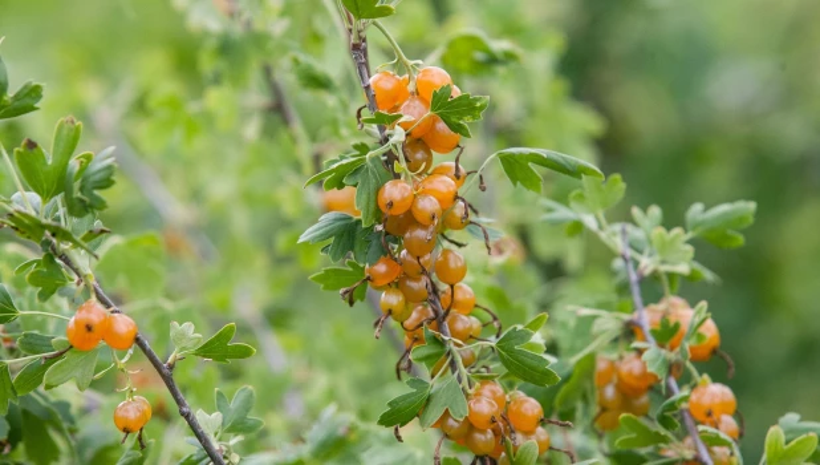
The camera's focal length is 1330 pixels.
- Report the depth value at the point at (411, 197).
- Around 12.0 inches.
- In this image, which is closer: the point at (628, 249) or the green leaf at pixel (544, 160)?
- The green leaf at pixel (544, 160).
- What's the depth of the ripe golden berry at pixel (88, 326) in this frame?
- Around 11.7 inches.
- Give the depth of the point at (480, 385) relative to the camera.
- Around 12.5 inches.
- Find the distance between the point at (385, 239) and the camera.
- Around 12.4 inches.
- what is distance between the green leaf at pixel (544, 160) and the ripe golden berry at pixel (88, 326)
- Around 4.4 inches.
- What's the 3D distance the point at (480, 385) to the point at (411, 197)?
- Around 1.9 inches.
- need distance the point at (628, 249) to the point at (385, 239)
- Around 3.8 inches.
